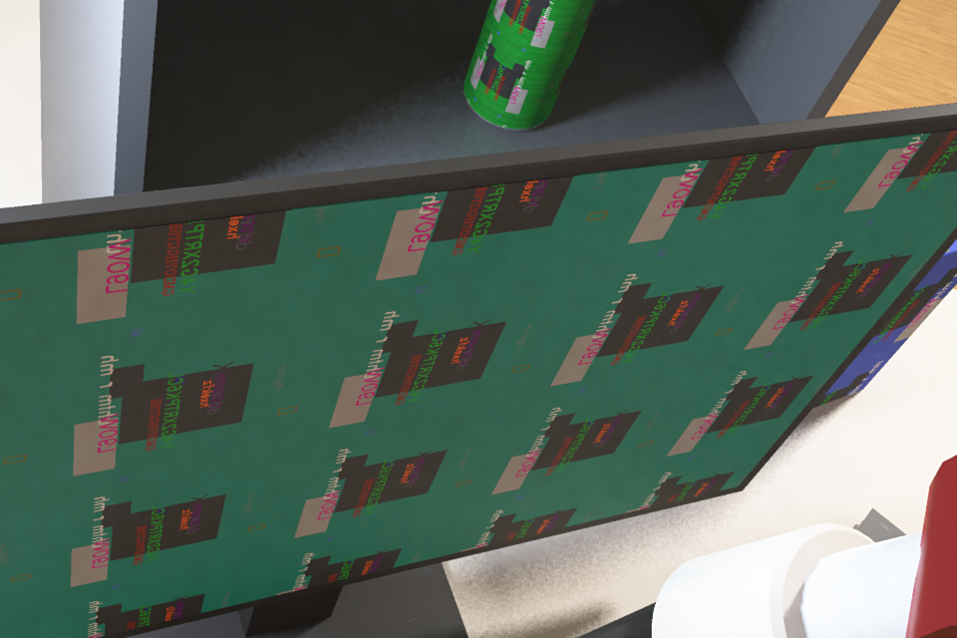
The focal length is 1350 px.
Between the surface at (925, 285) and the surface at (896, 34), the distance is 214 centimeters.
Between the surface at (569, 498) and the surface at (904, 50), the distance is 236 centimeters.
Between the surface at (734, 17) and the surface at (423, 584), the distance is 41 centimeters.
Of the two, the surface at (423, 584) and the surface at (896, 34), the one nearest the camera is the surface at (423, 584).
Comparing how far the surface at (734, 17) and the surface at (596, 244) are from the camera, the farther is the surface at (734, 17).
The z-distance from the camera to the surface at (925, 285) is 93 centimeters.
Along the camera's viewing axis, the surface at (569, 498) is 79 centimeters out.
